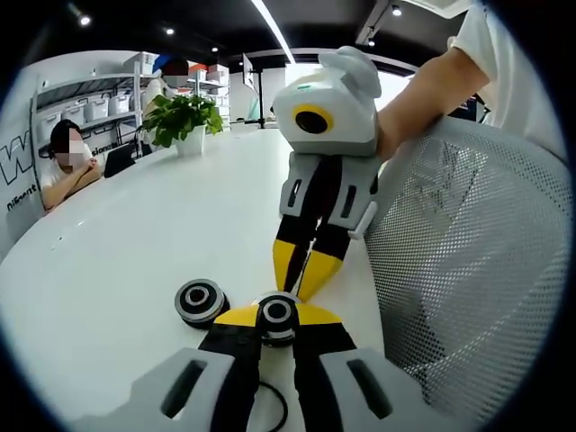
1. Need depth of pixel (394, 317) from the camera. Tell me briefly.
Close to 14.0 cm.
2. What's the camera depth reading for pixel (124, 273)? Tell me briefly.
16.1 cm from the camera.
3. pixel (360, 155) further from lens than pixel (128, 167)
no
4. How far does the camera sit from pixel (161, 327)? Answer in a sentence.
Pixel (161, 327) sits about 11.7 cm away.
